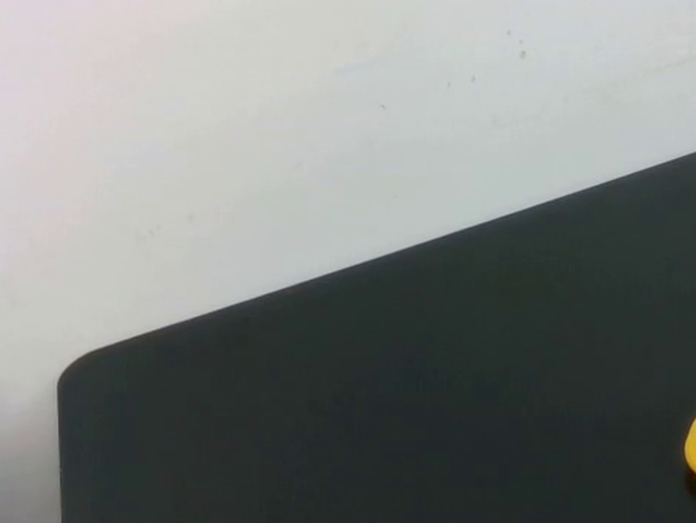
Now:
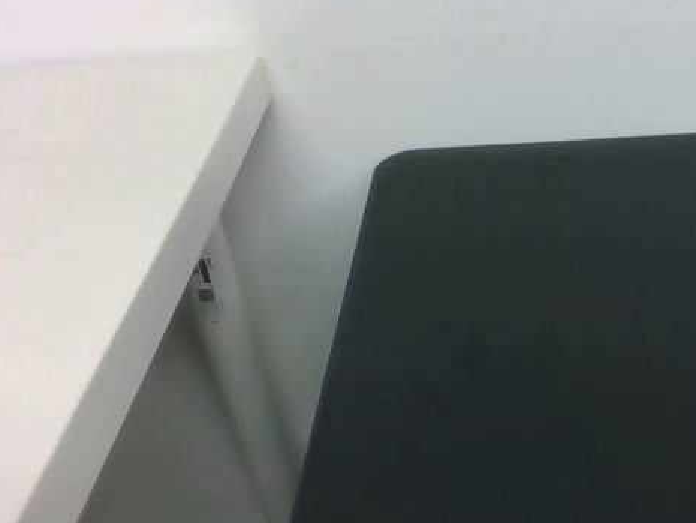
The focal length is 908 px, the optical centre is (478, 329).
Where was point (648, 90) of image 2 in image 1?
[303, 239]
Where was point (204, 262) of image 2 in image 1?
out of view
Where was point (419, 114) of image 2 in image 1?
[88, 316]
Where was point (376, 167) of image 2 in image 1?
[59, 380]
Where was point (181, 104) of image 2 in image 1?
out of view
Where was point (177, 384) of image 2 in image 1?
out of view
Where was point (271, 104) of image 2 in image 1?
out of view
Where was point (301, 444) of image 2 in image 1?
out of view
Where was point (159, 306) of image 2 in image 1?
out of view
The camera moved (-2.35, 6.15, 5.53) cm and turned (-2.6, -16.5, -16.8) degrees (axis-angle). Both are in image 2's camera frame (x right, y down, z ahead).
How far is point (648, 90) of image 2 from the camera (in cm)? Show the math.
Same point in image 1: (303, 239)
Lens distortion: small
With the camera's turn undone = (303, 239) rotated by (2.6, 16.5, 16.8) degrees = (602, 190)
Disparity in y = 190 - 90 = 100 px
Pixels from centre = 190 - 329 = -139 px
Depth = (focal length * move down - pixels from centre * move ahead) / disparity = (908 * 6.15 - (-139) * 5.53) / 100 = (5584.2 - (-768.67)) / 100 = 6352.87 / 100 = 63.5 cm
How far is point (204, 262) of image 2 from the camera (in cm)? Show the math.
Same point in image 1: out of view, so can't triangulate
Estimated depth ~ 64.4 cm
